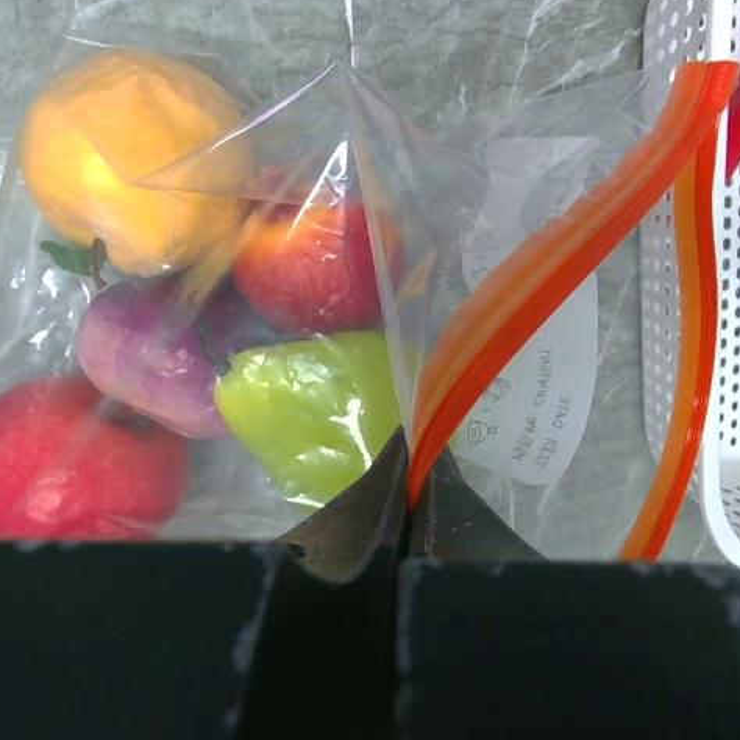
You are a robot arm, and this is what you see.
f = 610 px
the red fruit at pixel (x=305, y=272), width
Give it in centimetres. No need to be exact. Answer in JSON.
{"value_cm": 5}
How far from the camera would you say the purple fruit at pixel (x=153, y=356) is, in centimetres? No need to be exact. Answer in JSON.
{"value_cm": 22}
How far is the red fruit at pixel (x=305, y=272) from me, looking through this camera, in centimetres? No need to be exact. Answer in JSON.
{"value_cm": 23}
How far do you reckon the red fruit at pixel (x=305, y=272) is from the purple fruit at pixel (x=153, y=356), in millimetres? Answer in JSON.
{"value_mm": 63}
